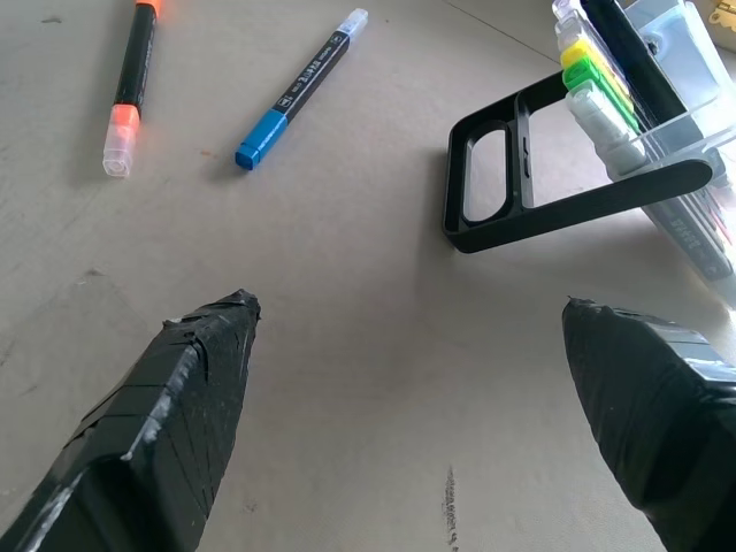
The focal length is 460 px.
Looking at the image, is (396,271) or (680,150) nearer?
(680,150)

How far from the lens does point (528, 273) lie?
0.189 meters

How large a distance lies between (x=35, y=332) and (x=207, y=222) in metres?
0.069

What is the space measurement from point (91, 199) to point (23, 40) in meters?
0.109

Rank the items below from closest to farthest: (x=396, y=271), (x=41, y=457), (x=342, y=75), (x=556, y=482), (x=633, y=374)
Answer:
(x=633, y=374) → (x=41, y=457) → (x=556, y=482) → (x=396, y=271) → (x=342, y=75)

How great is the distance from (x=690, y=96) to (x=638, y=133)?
1.02 inches

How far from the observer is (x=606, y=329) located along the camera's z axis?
84mm

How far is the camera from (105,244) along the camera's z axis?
6.51 inches

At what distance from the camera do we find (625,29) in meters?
0.144

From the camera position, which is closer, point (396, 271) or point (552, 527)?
point (552, 527)

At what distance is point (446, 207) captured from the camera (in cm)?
19.7

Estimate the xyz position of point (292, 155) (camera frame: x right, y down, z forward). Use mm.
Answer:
(-31, -54, 206)

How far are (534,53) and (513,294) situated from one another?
0.612ft

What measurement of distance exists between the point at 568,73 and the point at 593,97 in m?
0.012

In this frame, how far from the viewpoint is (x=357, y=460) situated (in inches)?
5.47

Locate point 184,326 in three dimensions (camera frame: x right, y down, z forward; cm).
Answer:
(-3.0, 0.9, 7.7)

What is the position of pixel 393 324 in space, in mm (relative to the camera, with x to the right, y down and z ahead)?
(12, 18, 168)

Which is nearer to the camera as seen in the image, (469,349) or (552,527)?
(552,527)

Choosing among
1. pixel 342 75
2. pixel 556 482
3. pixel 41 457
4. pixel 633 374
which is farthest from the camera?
pixel 342 75

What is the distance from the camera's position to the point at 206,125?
0.207m

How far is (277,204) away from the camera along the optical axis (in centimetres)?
19.0

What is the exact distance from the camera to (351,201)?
19.8 centimetres

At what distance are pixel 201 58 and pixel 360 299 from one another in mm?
158
